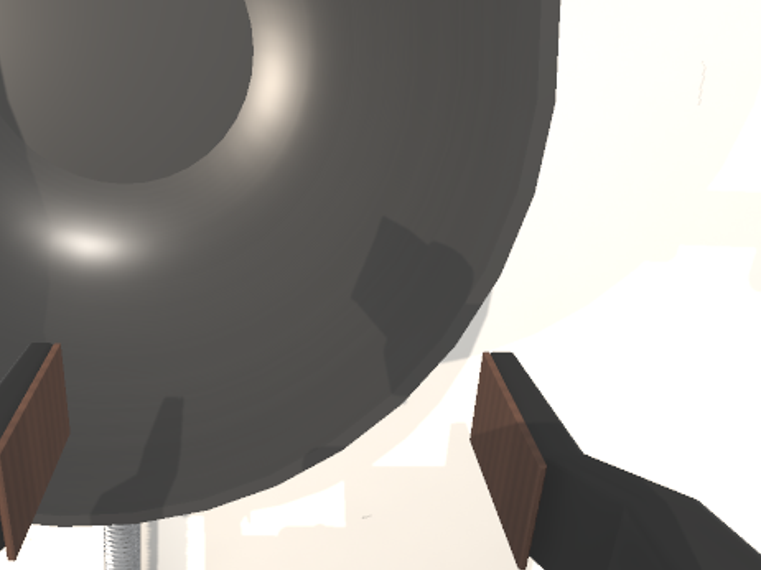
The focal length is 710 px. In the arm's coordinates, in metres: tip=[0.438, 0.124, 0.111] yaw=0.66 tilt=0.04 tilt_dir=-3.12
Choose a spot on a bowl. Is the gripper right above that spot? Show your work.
Bowl: pixel (137, 137)
Spot straight below the gripper: (285, 223)
Gap right in the image ≈ -0.042 m
Gap up in the image ≈ 0.018 m
Image right, in the arm's axes = (cos(yaw), sin(yaw)) = (cos(0.66), sin(0.66)) = (0.790, 0.613)
Image up, in the arm's axes = (-sin(yaw), cos(yaw)) = (-0.613, 0.790)
Move = gap right × image right + gap up × image up = -0.042 × (0.790, 0.613) + 0.018 × (-0.613, 0.790) = (-0.044, -0.012) m
Goal = tip + move = (0.438, 0.124) + (-0.044, -0.012) = (0.394, 0.112) m
Distance to move = √((-0.044)² + (-0.012)²) = 0.046 m
Lined up (within 0.02 m)? 0.046 ≥ 0.02, so no
